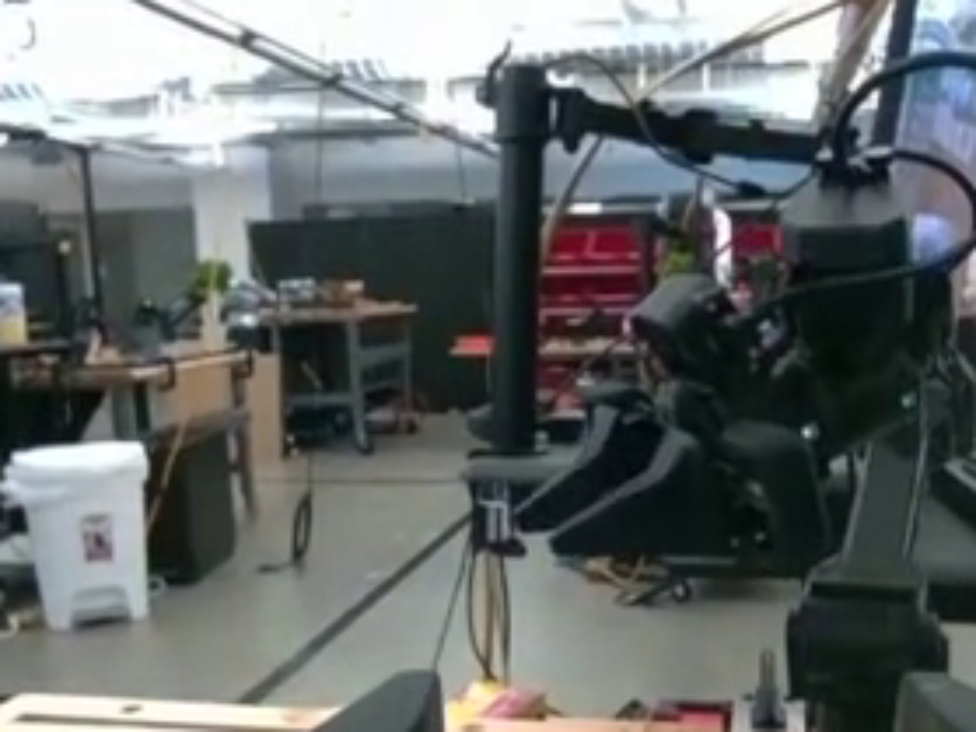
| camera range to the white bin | 3.69 meters |
